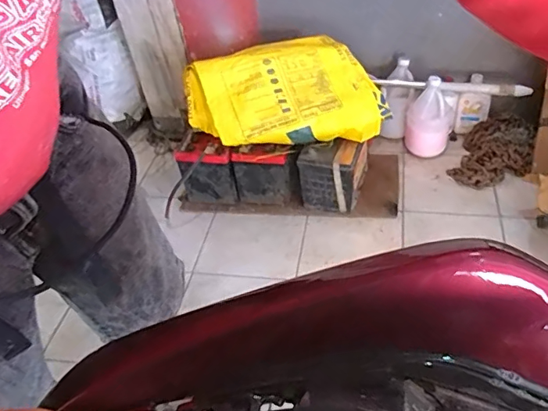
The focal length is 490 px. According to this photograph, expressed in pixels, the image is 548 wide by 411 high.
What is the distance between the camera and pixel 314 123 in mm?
1380

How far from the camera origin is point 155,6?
5.132 feet

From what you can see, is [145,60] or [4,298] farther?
[145,60]

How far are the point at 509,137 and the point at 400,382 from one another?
1549 millimetres

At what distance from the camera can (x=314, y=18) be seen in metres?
1.816

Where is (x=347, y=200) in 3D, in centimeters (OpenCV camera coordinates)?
(22.6, -1.6, 149.1)

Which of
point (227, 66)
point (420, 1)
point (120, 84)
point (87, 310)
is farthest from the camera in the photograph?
point (120, 84)

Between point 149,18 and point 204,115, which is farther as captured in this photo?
point 149,18

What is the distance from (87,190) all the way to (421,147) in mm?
1237

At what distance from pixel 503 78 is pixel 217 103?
0.929m

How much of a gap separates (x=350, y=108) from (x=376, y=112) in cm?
7.5

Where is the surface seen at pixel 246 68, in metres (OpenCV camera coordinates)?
(-0.075, -0.393, 1.425)

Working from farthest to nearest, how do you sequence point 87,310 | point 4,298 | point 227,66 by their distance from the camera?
point 227,66, point 87,310, point 4,298

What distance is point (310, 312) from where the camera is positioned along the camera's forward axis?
0.311 meters

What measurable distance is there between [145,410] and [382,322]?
0.162 metres

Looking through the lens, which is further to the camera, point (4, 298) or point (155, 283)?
point (155, 283)

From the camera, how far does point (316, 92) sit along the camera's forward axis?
4.606ft

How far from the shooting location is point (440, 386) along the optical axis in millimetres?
256

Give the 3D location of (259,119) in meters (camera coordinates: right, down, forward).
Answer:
(-0.036, -0.237, 1.372)

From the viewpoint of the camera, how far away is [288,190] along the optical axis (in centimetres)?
153.2

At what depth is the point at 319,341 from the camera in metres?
0.302

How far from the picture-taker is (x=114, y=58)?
1774 millimetres

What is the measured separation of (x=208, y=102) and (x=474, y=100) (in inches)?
36.23
